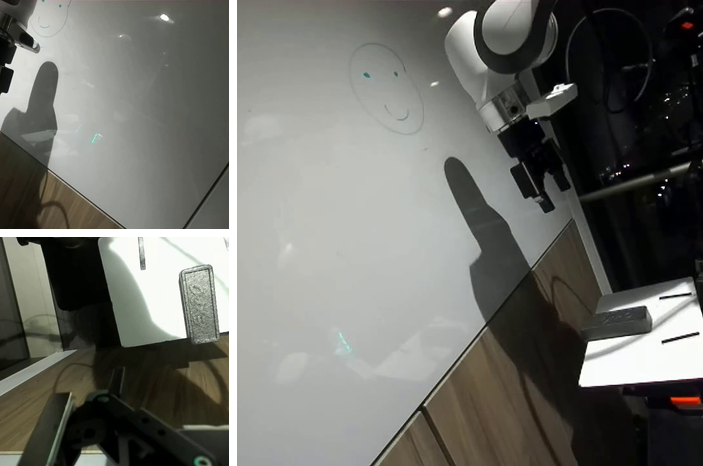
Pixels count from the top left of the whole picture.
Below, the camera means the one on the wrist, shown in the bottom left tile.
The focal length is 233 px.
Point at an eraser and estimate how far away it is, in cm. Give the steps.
Location: (201, 305)
Edge pixels: (194, 266), (204, 343)
Size in pixels = sqrt((204 - 194)**2 + (343 - 266)**2) = 78 px
Actual size ~ 13.2 cm
Depth = focal length * actual size / size in pixels = 233 * 13.2 / 78 = 39.4 cm
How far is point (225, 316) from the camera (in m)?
0.405
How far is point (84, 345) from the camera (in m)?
1.315
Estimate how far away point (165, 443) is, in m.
0.077
